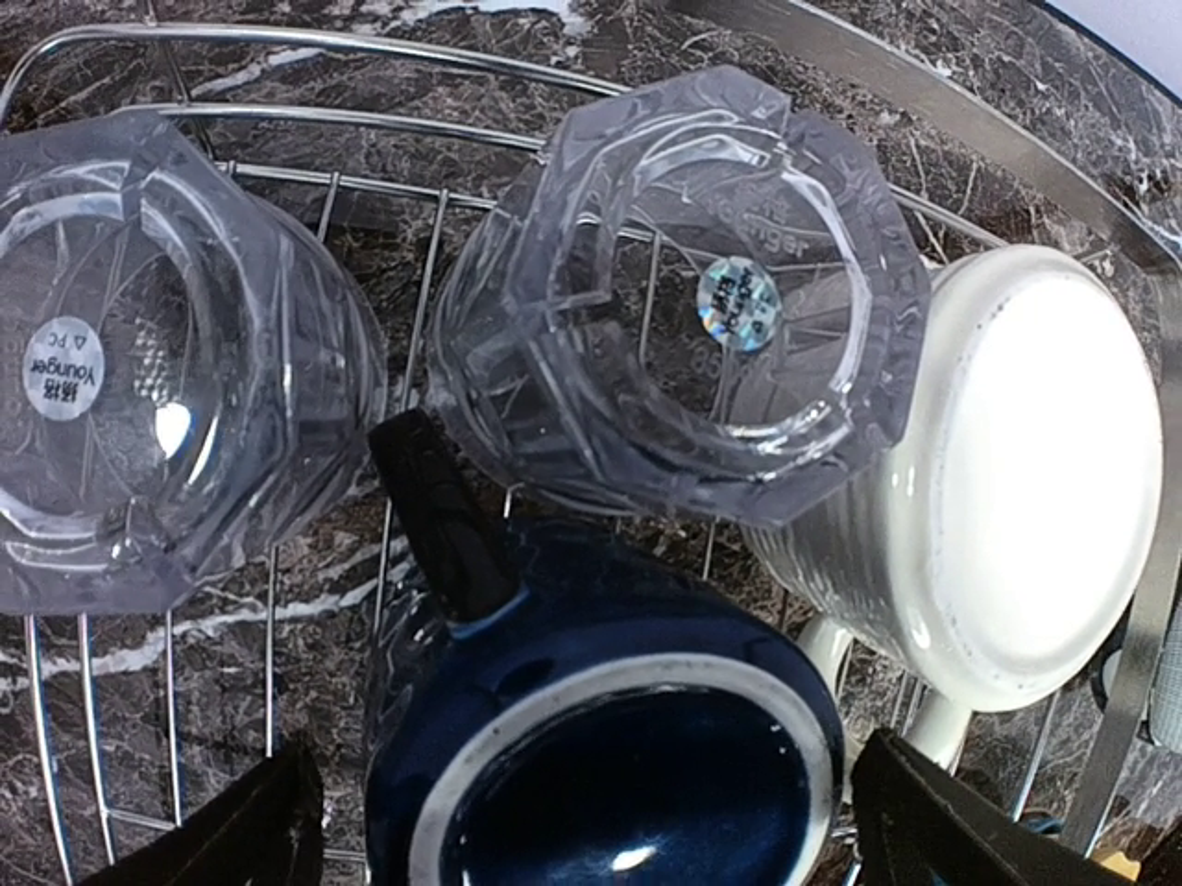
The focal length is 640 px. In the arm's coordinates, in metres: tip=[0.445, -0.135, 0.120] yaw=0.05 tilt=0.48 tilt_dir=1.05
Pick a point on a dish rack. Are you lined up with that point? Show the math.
Dish rack: at (802, 28)
Spot straight below the gripper: (590, 781)
Gap right in the image ≈ 0.038 m
Gap up in the image ≈ 0.125 m
Image right, in the arm's axes = (cos(yaw), sin(yaw)) = (cos(0.05), sin(0.05)) = (0.999, 0.050)
Image up, in the arm's axes = (-sin(yaw), cos(yaw)) = (-0.050, 0.999)
Move = gap right × image right + gap up × image up = 0.038 × (0.999, 0.050) + 0.125 × (-0.050, 0.999) = (0.032, 0.127) m
New position = tip + move = (0.445, -0.135) + (0.032, 0.127) = (0.477, -0.008) m
Length of the move = √(0.032² + 0.127²) = 0.131 m
Lined up (within 0.02 m)? 0.131 ≥ 0.02, so no
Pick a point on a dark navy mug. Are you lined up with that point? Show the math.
Dark navy mug: at (584, 720)
Spot straight below the gripper: (590, 781)
Gap right in the image ≈ -0.003 m
Gap up in the image ≈ 0.016 m
Image right, in the arm's axes = (cos(yaw), sin(yaw)) = (cos(0.05), sin(0.05)) = (0.999, 0.050)
Image up, in the arm's axes = (-sin(yaw), cos(yaw)) = (-0.050, 0.999)
Move = gap right × image right + gap up × image up = -0.003 × (0.999, 0.050) + 0.016 × (-0.050, 0.999) = (-0.004, 0.016) m
New position = tip + move = (0.445, -0.135) + (-0.004, 0.016) = (0.441, -0.119) m
Length of the move = √((-0.004)² + 0.016²) = 0.016 m
Lined up (within 0.02 m)? 0.016 < 0.02, so yes
